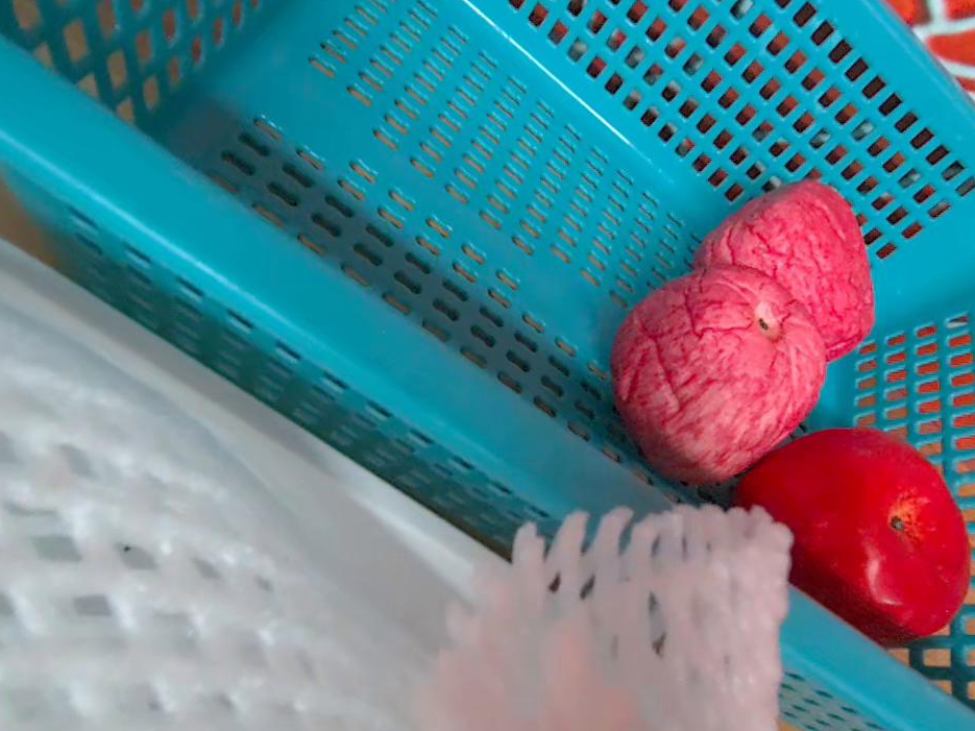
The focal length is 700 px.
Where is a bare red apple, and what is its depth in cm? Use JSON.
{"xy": [858, 494], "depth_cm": 22.5}
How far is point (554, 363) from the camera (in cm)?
25.9
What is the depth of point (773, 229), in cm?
26.5
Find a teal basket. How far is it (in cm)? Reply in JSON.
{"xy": [372, 64], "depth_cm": 26.2}
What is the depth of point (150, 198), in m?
0.091
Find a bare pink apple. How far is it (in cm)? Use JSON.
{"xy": [720, 368], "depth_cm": 21.9}
